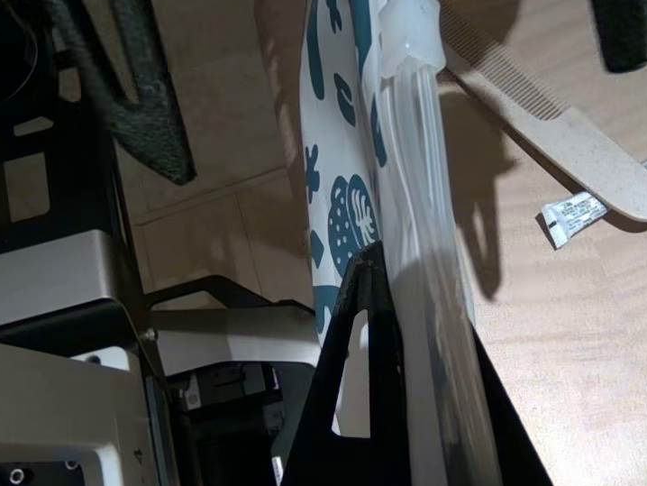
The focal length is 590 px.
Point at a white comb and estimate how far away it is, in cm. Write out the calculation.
Pixel: (557, 132)
Opposite edges: (525, 144), (561, 100)
Apparent size = √((561 - 525)² + (144 - 100)²) = 57 px
Actual size ≈ 2.6 cm
Depth = focal length · actual size / apparent size = 590 · 2.6 / 57 = 26.9 cm
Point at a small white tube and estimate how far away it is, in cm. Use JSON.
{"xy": [577, 215], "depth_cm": 25.3}
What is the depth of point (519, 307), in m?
0.256
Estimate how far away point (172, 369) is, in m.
0.790
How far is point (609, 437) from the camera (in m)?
0.236
